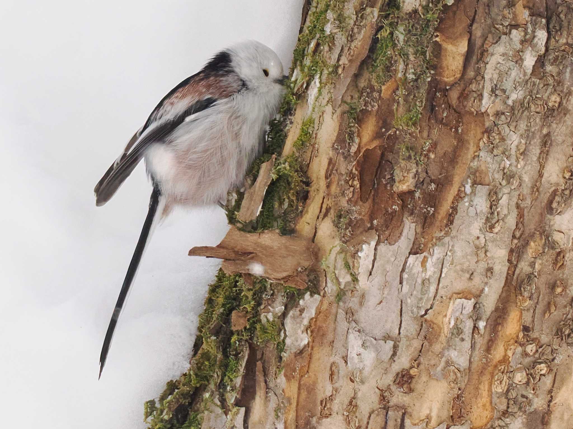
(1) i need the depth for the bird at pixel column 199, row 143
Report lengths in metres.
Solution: 0.241 metres or so.
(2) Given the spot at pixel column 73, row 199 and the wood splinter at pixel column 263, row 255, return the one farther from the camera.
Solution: The spot at pixel column 73, row 199 is more distant.
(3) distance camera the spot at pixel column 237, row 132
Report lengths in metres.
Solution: Its depth is about 0.237 metres.
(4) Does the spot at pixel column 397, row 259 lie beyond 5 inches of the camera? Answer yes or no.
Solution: Yes
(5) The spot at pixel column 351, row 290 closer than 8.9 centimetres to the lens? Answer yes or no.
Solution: No
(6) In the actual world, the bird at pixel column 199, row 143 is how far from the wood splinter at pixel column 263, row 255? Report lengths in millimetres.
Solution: 63 millimetres
